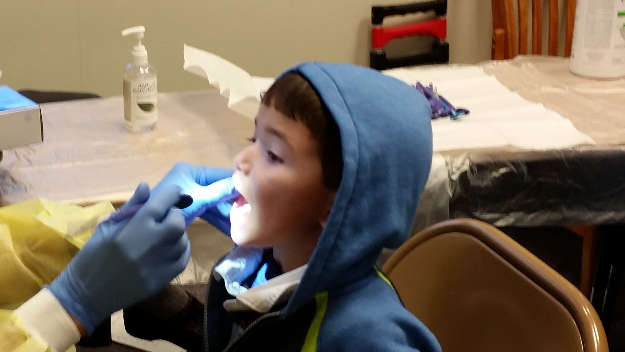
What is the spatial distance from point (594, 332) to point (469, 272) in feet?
0.76

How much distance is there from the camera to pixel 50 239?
1.30 meters

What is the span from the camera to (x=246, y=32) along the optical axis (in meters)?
3.10

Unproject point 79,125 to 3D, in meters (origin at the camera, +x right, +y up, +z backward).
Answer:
(-0.41, 0.09, -1.85)

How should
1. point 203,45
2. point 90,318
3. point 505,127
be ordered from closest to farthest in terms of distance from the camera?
point 90,318, point 505,127, point 203,45

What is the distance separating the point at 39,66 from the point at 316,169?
1904 millimetres

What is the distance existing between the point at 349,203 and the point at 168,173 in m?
0.42

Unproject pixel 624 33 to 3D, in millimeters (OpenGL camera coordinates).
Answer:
(586, 270, -2169)

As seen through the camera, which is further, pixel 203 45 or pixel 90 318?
pixel 203 45

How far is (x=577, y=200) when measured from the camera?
1.87 metres

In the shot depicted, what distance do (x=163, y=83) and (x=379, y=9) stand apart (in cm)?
66

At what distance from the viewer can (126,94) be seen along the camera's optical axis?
1826 millimetres

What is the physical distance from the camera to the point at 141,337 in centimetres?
177

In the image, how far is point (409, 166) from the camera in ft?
3.83

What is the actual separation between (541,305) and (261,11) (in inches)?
79.9

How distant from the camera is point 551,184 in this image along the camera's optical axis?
1844mm

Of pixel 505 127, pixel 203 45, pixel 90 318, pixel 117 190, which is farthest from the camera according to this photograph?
pixel 203 45

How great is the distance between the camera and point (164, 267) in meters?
1.13

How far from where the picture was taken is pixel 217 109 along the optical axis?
6.38ft

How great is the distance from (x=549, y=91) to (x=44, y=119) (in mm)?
956

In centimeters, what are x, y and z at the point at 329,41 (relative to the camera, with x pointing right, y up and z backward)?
(4, 40, -322)

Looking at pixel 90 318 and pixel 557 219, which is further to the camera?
pixel 557 219

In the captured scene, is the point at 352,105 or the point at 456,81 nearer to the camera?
the point at 352,105
